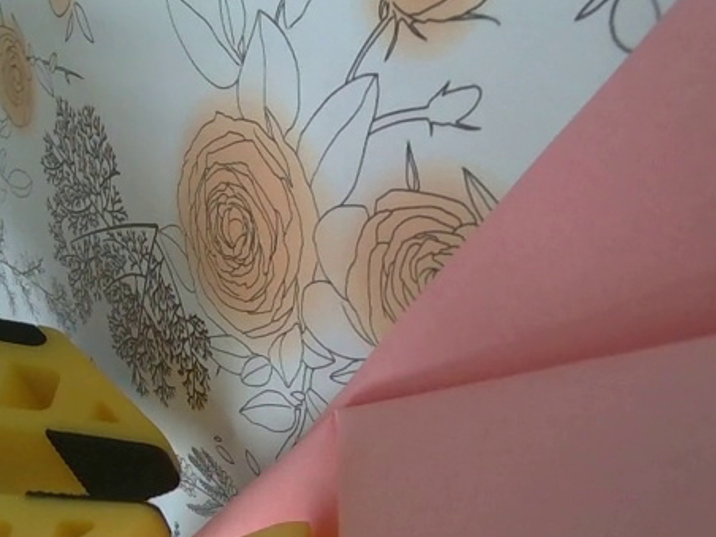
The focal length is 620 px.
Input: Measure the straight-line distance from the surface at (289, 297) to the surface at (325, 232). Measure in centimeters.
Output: 1.5 cm
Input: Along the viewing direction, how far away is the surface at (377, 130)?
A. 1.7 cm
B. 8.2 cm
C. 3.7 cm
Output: B
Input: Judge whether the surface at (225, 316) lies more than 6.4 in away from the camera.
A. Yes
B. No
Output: B
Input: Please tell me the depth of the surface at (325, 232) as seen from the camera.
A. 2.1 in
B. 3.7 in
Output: B
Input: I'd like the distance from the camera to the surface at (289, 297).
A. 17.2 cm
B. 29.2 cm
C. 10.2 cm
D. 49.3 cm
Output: C
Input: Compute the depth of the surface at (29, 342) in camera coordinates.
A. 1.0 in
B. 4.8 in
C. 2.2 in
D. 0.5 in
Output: B
